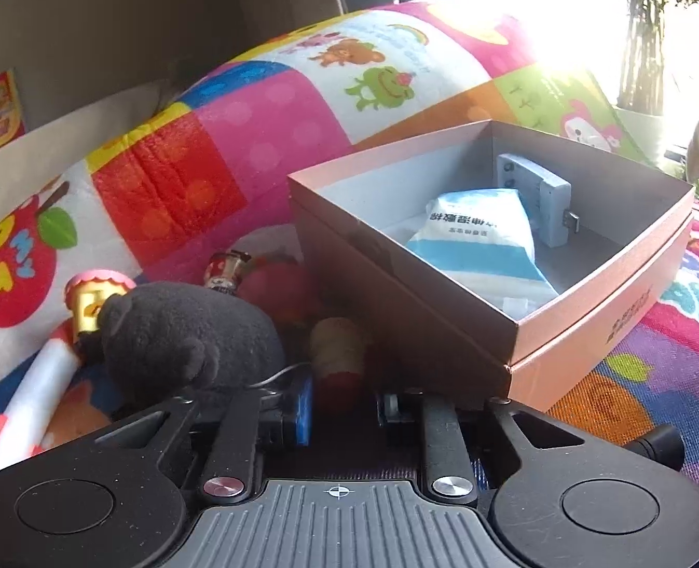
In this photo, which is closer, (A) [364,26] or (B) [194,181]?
(B) [194,181]

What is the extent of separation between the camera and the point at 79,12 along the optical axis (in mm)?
654

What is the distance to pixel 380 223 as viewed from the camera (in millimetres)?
290

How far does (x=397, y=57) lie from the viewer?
33.5 centimetres

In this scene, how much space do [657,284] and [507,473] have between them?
0.559ft

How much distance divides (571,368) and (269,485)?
0.13 m

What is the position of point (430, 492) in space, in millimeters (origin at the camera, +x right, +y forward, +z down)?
(15, 61, 37)

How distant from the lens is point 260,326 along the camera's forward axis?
0.15m

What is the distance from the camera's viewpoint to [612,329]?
0.14 metres

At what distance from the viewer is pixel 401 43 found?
0.35m

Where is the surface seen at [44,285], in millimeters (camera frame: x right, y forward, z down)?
(-238, 234, 1)

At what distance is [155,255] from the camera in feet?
0.88

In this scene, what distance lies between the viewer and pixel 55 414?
0.602 feet

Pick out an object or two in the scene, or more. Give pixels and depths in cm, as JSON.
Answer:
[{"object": "blue-and-white wipes pack", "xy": [471, 239], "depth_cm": 19.2}, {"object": "pale blue charger", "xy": [534, 192], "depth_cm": 24.4}, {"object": "dark plush bear", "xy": [186, 337], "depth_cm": 13.4}, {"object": "pink cardboard box", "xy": [596, 312], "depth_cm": 12.4}, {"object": "white-and-red marker", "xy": [20, 415], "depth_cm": 14.9}]

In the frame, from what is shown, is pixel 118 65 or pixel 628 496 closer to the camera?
pixel 628 496

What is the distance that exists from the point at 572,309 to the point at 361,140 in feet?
0.81

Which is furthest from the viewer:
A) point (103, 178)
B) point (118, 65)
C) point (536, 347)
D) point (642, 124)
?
point (642, 124)

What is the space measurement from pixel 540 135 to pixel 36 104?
1127 mm
